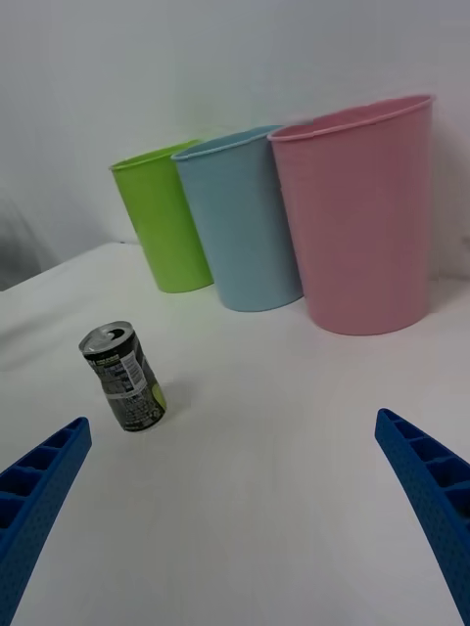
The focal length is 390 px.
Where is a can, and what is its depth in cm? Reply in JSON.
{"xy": [122, 376], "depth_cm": 35.6}
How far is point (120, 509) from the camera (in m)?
0.313
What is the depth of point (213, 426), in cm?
36.8
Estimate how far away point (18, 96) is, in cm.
106.1
